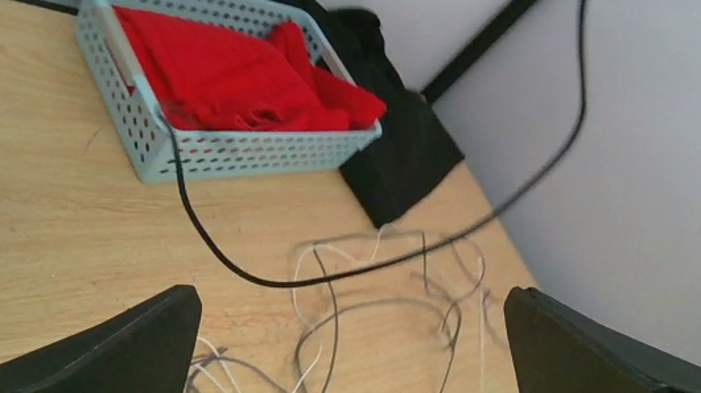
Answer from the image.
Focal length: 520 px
The sideways correction needed to align the end effector with the light-blue basket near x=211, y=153 is 12 cm left.
Measured from the camera, the light-blue basket is 48 cm away.
